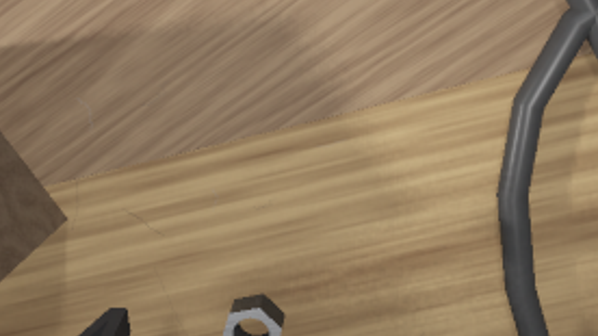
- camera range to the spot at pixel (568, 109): 14.3 cm.
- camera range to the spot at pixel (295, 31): 14.3 cm.
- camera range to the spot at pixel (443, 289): 16.0 cm.
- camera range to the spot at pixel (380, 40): 14.2 cm.
